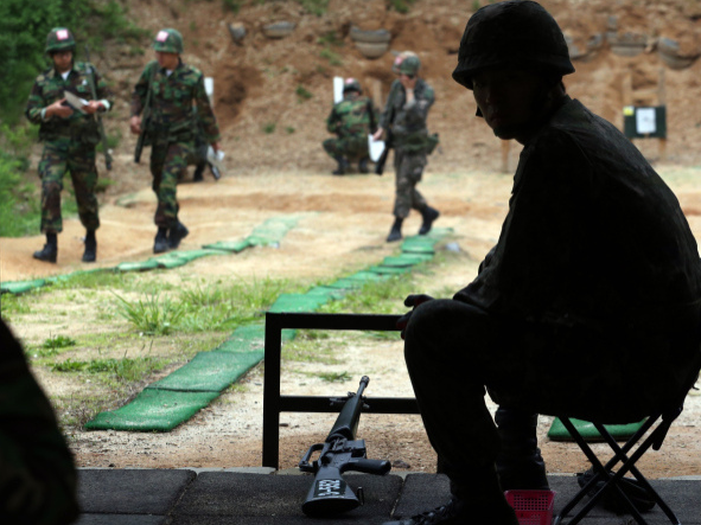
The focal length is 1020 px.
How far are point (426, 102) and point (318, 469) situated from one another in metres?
8.62

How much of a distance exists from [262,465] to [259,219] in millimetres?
10349

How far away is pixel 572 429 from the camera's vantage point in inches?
91.0

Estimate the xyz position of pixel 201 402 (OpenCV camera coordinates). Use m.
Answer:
(-0.68, 0.63, 4.59)

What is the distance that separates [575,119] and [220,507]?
145 centimetres

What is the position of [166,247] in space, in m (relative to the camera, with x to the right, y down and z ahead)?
(-1.90, -0.16, 10.45)

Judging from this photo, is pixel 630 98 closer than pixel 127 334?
No

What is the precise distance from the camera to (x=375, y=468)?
2889 millimetres

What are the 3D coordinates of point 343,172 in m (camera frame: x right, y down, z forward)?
(-0.13, -1.62, 18.23)

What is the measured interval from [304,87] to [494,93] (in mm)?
20033

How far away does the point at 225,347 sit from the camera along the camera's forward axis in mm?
5809

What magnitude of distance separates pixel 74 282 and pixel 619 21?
17869mm

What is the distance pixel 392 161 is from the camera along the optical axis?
65.8ft

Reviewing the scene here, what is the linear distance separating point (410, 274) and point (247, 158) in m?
11.7

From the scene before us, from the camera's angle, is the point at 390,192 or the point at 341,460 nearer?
the point at 341,460

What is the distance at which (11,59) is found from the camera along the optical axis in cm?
1643

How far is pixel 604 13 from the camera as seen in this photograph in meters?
23.1

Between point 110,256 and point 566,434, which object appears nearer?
point 566,434

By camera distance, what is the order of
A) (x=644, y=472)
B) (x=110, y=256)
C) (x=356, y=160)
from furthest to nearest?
(x=356, y=160) > (x=110, y=256) > (x=644, y=472)

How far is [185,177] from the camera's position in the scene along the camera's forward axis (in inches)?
686

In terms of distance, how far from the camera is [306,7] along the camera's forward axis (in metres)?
23.0

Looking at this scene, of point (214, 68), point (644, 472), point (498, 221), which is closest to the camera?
point (644, 472)

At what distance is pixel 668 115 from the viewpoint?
70.4ft
